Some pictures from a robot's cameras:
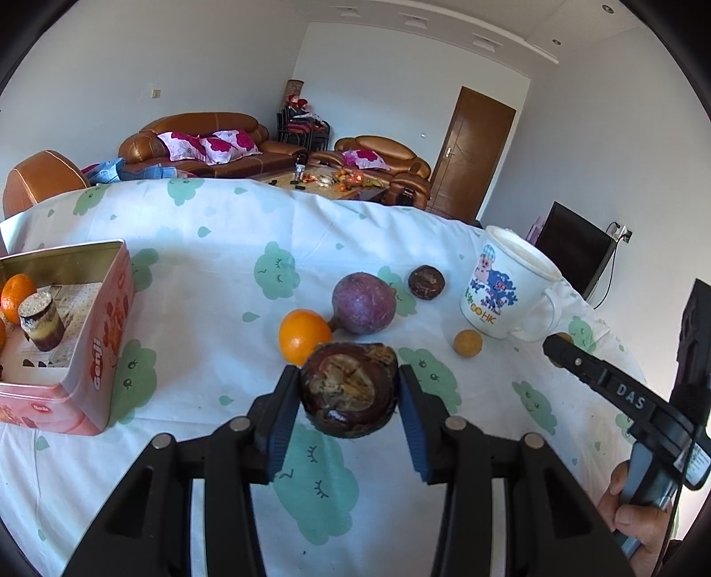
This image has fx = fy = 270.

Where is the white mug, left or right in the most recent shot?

right

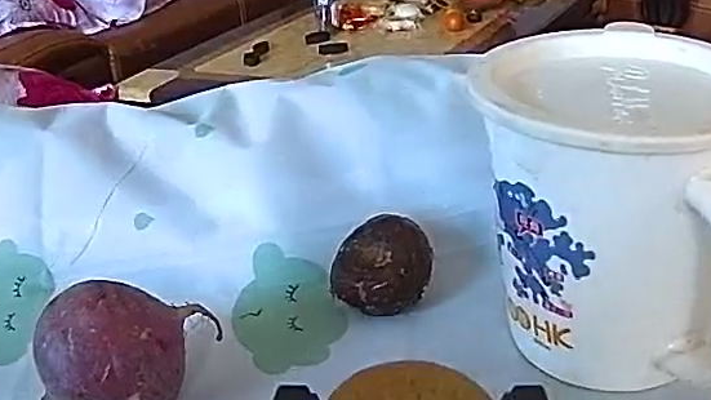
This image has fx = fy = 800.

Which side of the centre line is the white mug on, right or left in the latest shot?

right

